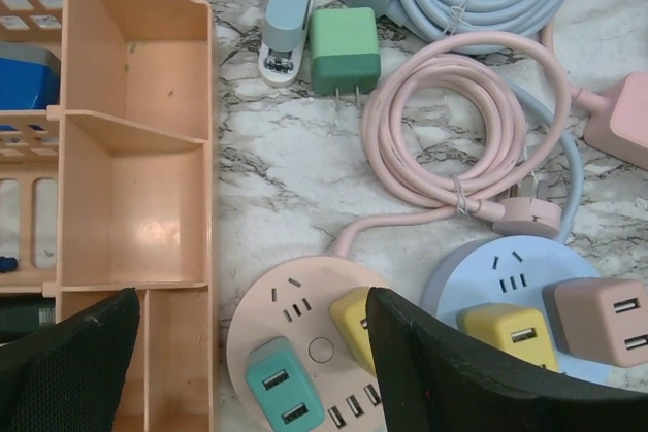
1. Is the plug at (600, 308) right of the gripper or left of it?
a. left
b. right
b
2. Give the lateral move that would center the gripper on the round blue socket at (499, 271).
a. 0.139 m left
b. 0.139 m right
b
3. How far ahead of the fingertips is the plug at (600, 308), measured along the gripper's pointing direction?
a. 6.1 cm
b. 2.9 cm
b
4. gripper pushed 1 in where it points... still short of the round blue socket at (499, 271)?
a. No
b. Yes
b
